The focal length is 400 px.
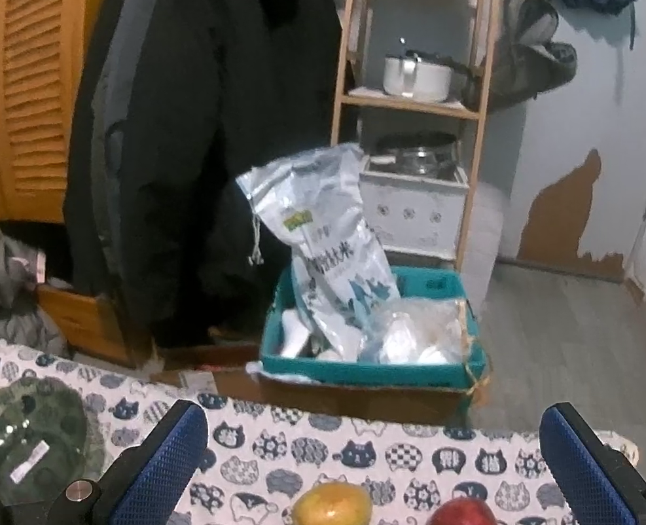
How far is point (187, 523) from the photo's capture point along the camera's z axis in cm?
33.3

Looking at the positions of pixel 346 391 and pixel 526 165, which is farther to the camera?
pixel 526 165

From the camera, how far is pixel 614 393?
95.0 centimetres

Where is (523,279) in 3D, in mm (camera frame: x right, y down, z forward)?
(841, 64, 1551)

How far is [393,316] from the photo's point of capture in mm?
643

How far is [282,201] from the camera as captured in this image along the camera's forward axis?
0.615m

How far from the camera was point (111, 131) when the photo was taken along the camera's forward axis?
2.050 ft

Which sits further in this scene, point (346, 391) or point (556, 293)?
point (556, 293)

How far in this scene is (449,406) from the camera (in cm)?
62.0

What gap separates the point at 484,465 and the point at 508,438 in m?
0.051

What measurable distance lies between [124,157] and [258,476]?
540mm

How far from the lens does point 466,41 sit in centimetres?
90.6

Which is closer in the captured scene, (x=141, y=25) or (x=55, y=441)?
(x=55, y=441)

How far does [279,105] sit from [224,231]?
25.2 centimetres

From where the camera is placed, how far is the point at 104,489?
0.067 m

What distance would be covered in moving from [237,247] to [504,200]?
78.3 cm

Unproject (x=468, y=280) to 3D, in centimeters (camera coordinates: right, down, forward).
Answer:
(46.5, 5.4, 123.4)

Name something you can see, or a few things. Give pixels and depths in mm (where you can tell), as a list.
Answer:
- wooden shelf (411, 103): 750 mm
- plate (23, 449)
